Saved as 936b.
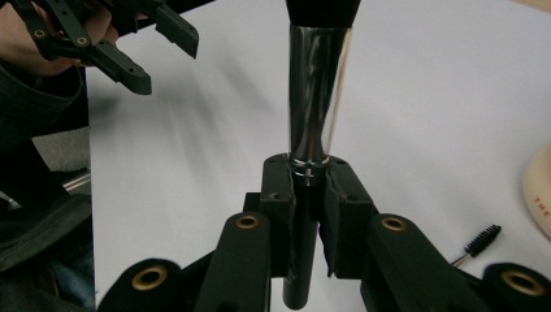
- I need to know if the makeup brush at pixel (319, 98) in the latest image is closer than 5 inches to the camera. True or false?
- true
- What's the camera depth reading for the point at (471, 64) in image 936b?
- about 10.6 inches
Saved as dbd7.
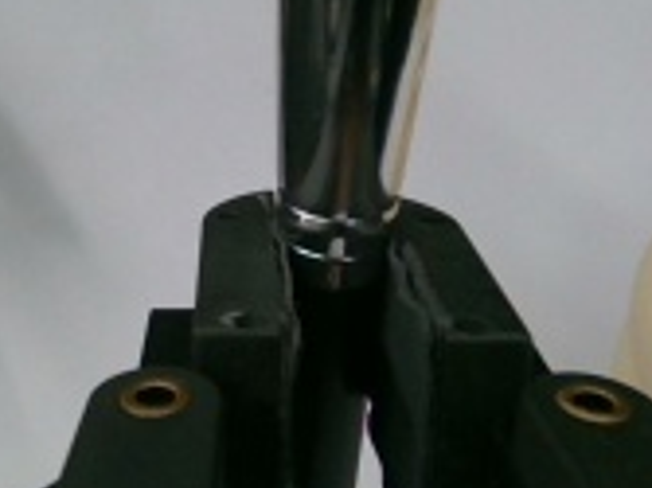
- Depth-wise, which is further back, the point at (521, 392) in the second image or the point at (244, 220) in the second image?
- the point at (244, 220) in the second image
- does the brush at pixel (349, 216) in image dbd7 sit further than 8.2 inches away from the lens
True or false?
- false
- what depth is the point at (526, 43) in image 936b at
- about 10.6 inches
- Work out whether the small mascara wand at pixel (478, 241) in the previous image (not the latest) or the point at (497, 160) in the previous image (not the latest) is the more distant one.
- the point at (497, 160) in the previous image (not the latest)
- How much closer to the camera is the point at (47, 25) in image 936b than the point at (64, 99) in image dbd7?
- 8.2 inches
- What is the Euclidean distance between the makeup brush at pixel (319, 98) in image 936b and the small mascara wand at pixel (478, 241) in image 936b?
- about 6.3 inches
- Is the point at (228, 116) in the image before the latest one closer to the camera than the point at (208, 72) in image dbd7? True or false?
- true
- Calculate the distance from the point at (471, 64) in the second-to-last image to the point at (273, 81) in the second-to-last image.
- about 7.7 inches
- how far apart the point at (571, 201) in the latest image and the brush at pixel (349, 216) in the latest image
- about 9.9 inches
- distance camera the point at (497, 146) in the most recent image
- about 13.7 inches
